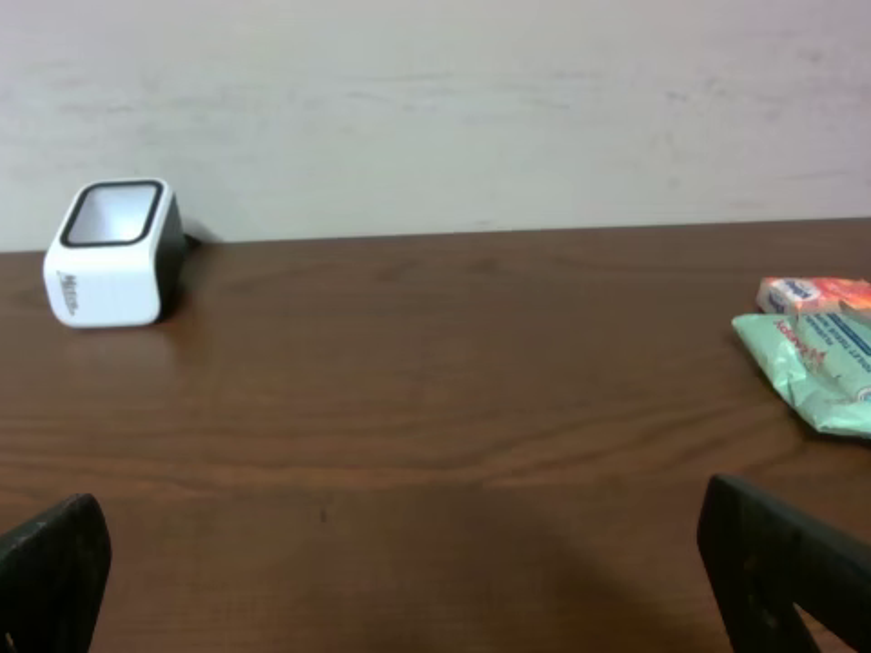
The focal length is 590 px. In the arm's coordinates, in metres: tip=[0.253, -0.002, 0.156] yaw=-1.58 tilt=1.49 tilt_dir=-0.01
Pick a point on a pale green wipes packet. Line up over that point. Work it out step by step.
Pale green wipes packet: pixel (861, 389)
Spot straight below the gripper: below the image
Gap right in the image: about 0.253 m
Gap up in the image: about 0.197 m
Image right, in the arm's axes = (cos(yaw), sin(yaw)) = (cos(-1.58), sin(-1.58)) = (-0.009, -1.000)
Image up, in the arm's axes = (-sin(yaw), cos(yaw)) = (1.000, -0.009)
Move = gap right * image right + gap up * image up = 0.253 * (-0.009, -1.000) + 0.197 * (1.000, -0.009) = (0.195, -0.255) m
Goal = tip + move = (0.253, -0.002) + (0.195, -0.255) = (0.448, -0.257) m
Length of the move = sqrt(0.195^2 + (-0.255)^2) = 0.321 m
Already lined up (within 0.02 m)? 0.321 >= 0.02, so no
